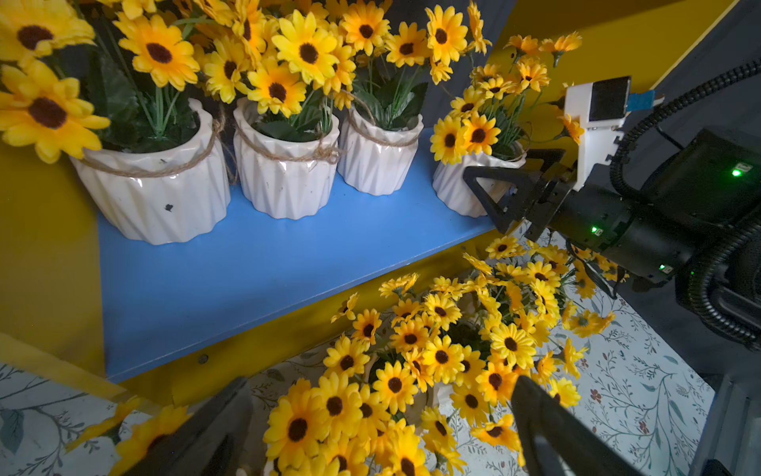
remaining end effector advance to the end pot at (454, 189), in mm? 254 millimeters
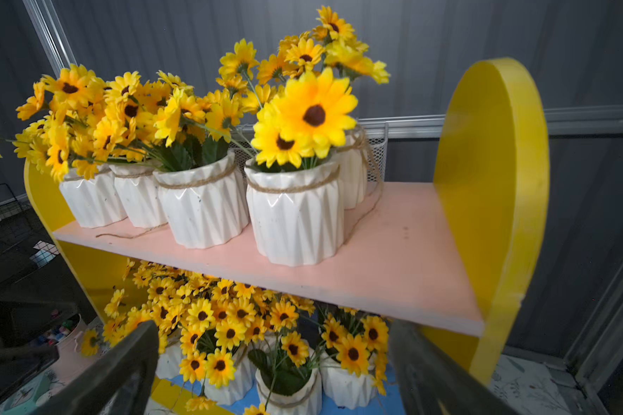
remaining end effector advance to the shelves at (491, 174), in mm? 81 millimeters
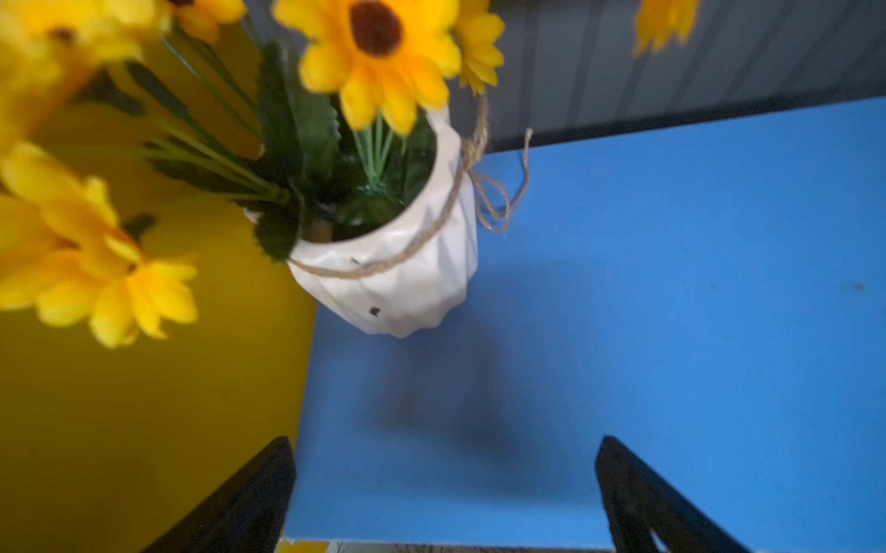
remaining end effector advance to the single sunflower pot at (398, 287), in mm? 41 millimeters
